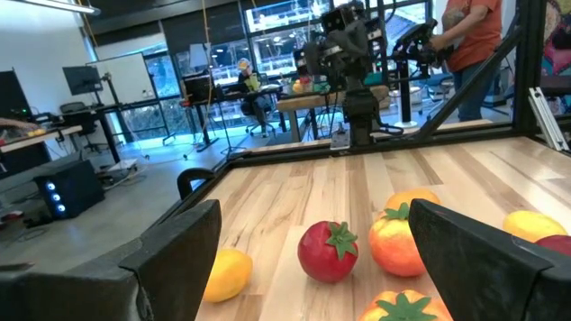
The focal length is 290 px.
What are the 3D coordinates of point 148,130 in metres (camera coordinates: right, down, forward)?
(-2.200, -0.482, 4.678)

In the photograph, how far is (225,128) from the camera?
4352 millimetres

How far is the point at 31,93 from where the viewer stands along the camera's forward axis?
3.626 meters

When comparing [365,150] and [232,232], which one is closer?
[232,232]

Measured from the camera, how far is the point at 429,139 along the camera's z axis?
2.323 ft

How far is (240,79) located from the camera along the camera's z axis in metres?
3.975

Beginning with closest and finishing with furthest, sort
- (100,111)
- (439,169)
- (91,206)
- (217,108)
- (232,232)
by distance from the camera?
1. (232,232)
2. (439,169)
3. (91,206)
4. (100,111)
5. (217,108)

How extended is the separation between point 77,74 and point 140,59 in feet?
2.719

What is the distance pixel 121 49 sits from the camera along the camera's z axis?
4.517 meters

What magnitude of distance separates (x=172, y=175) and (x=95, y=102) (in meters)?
1.522

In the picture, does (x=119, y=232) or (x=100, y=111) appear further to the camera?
(x=100, y=111)

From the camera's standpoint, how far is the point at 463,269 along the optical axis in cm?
7.8

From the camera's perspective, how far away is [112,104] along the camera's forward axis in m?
4.157

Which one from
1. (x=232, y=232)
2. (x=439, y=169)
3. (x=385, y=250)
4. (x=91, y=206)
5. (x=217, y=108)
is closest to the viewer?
(x=385, y=250)

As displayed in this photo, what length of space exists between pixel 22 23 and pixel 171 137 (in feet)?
7.344

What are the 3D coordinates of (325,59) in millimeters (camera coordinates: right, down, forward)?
(78, -196, 566)

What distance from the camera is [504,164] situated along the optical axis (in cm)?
53.8

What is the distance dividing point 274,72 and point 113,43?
252.7 centimetres

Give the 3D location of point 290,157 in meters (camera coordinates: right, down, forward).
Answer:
(0.013, -0.008, 0.790)

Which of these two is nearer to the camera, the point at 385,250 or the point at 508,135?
the point at 385,250

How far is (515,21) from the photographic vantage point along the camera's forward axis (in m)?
0.608

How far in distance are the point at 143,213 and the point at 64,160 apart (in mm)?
1315

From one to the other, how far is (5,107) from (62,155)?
28.15 inches
